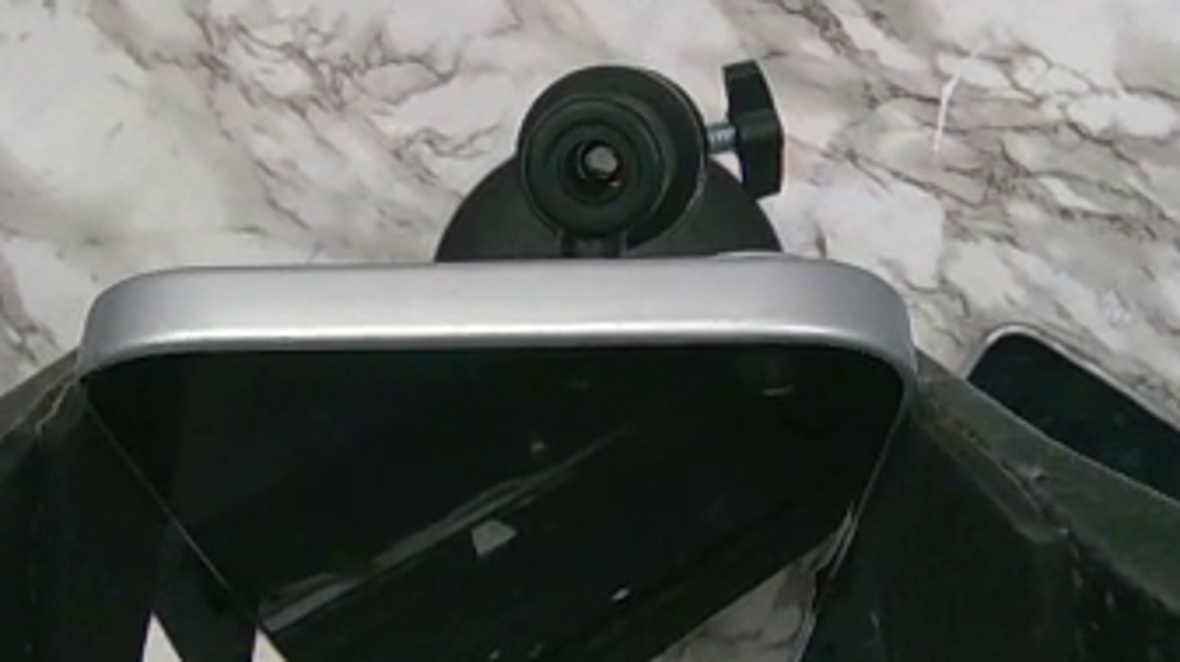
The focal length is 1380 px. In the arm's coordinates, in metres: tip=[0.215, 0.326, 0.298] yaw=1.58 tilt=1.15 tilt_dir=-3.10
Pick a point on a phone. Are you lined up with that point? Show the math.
Phone: at (474, 488)
Where the gripper would land if lowered vertically: (506, 372)
Offset right in the picture ~ -0.001 m
Offset up in the picture ~ -0.014 m
Picture right, in the arm's axes = (cos(yaw), sin(yaw)) = (cos(1.58), sin(1.58)) = (-0.009, 1.000)
Picture up, in the arm's axes = (-sin(yaw), cos(yaw)) = (-1.000, -0.009)
Move = offset right * picture right + offset up * picture up = -0.001 * (-0.009, 1.000) + (-0.014) * (-1.000, -0.009) = (0.014, -0.001) m
Goal = tip + move = (0.215, 0.326) + (0.014, -0.001) = (0.229, 0.325) m
Length of the move = sqrt(0.014**2 + (-0.001)**2) = 0.014 m
Lined up (within 0.02 m)? 0.014 < 0.02, so yes
